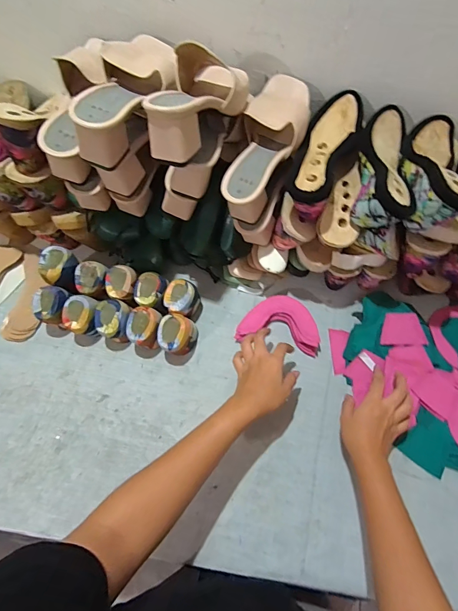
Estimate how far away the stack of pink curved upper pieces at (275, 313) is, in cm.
62.3
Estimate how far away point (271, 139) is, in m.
0.48
